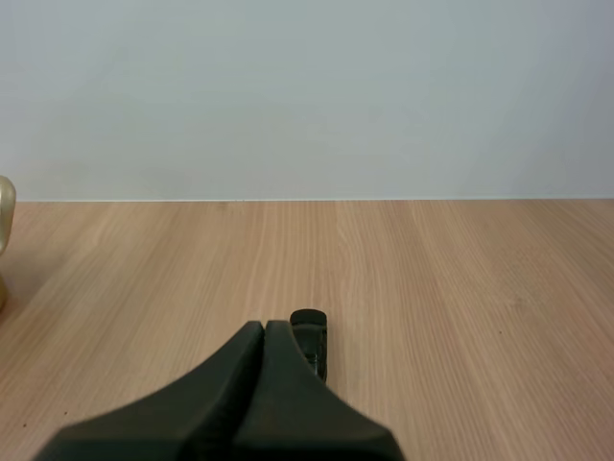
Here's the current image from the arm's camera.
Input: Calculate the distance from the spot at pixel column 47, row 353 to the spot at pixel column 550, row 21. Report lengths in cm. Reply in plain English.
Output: That's roughly 48.9 centimeters.
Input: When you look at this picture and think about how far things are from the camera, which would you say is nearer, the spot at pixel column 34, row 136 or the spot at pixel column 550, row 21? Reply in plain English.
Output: the spot at pixel column 550, row 21
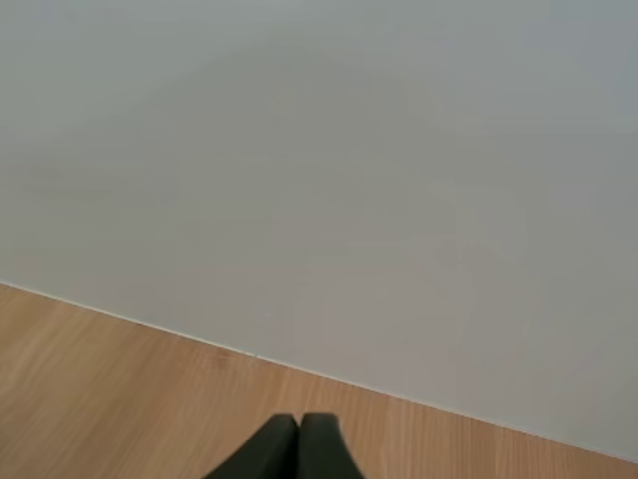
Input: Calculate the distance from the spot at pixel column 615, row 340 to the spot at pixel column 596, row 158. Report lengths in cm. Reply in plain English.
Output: That's roughly 13.2 centimeters.
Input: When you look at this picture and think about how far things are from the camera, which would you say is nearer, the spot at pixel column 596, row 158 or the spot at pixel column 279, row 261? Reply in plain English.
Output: the spot at pixel column 596, row 158
